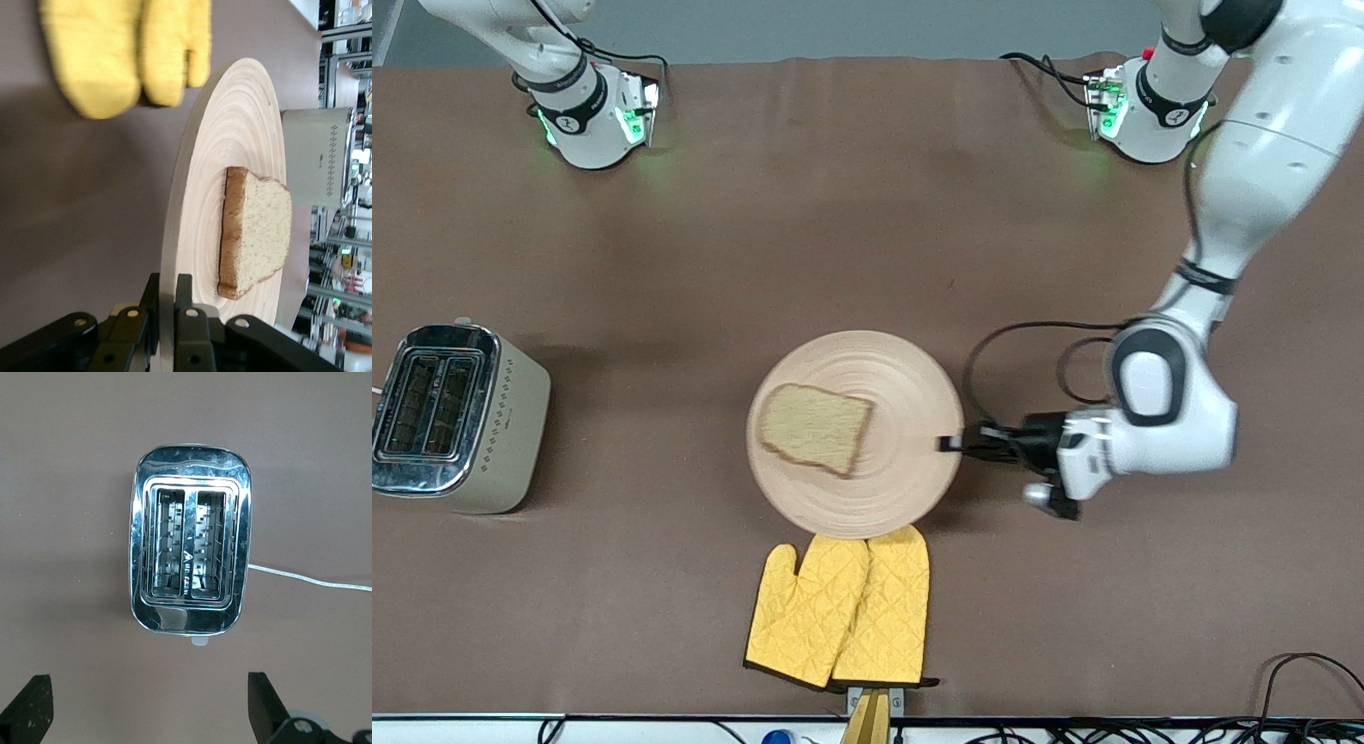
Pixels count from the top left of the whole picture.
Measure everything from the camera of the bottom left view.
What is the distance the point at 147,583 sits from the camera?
443 mm

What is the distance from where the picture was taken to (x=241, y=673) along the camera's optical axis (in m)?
0.64

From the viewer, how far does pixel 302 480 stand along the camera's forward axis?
0.59m

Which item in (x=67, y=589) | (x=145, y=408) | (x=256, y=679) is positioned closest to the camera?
(x=256, y=679)

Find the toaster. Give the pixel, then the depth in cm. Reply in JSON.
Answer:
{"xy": [189, 559], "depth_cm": 43.4}

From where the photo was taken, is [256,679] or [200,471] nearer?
[256,679]

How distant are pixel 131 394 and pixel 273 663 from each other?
55.7cm

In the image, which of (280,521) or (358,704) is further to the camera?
(358,704)

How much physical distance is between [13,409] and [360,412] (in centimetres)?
60.7

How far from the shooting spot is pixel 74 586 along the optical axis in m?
0.62

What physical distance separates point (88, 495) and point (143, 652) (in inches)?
12.33

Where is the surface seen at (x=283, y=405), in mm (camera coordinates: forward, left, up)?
(578, -168, 264)

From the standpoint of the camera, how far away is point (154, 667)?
2.098ft

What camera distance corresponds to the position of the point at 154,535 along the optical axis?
0.43 metres

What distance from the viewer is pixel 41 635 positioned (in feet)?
2.06

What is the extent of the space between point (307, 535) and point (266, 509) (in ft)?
0.29

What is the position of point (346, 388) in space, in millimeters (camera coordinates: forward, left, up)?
(575, -272, 289)

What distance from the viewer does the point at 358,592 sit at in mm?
620
